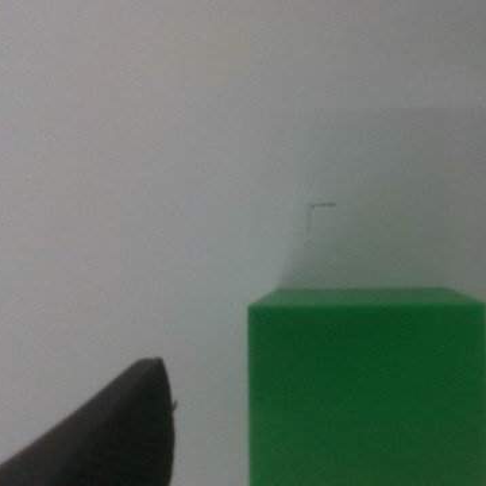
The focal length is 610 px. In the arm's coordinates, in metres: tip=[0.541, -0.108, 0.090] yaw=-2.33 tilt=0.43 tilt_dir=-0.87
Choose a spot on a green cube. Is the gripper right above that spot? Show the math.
Green cube: at (365, 392)
Going straight down, the gripper lands at: (350, 386)
Offset right in the image ≈ 0.004 m
Offset up in the image ≈ -0.001 m
Image right, in the arm's axes = (cos(yaw), sin(yaw)) = (cos(-2.33), sin(-2.33)) = (-0.688, -0.725)
Image up, in the arm's axes = (-sin(yaw), cos(yaw)) = (0.725, -0.688)
Move = offset right × image right + offset up × image up = 0.004 × (-0.688, -0.725) + (-0.001) × (0.725, -0.688) = (-0.003, -0.002) m
Goal = tip + move = (0.541, -0.108) + (-0.003, -0.002) = (0.538, -0.110) m
Distance to move = √((-0.003)² + (-0.002)²) = 0.004 m
Lined up (within 0.02 m)? 0.004 < 0.02, so yes
